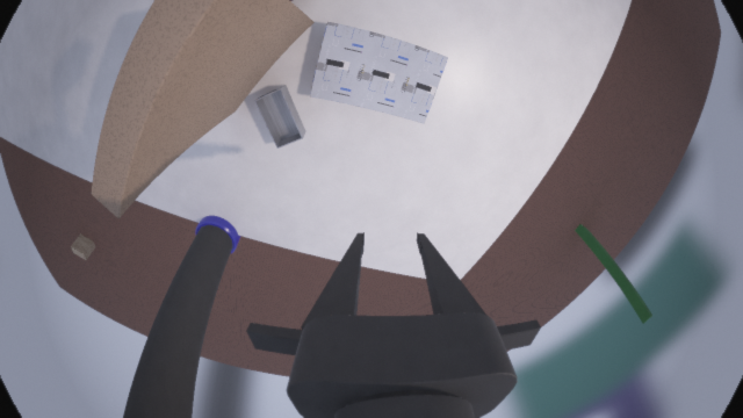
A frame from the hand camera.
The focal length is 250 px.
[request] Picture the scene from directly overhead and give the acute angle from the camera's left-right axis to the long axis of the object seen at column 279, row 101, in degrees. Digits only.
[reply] 73
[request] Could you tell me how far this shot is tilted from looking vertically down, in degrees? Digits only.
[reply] 37
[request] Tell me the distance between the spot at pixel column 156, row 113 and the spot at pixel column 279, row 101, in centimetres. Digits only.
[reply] 24.7
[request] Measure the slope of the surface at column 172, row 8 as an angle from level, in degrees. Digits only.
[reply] 0
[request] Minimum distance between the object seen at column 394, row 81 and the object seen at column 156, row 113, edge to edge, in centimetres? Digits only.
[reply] 1.8
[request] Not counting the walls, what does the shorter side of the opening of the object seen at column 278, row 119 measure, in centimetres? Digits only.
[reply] 3.7
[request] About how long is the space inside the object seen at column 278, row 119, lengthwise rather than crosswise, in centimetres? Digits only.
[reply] 7.1
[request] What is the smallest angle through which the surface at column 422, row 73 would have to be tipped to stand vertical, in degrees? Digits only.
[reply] 90
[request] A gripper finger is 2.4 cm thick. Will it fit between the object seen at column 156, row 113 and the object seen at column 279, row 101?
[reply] Nope
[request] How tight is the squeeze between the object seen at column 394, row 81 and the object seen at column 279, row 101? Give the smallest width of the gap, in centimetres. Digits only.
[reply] 2.9
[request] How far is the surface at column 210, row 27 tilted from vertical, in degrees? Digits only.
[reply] 0
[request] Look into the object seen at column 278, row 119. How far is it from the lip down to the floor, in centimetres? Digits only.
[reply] 2.9
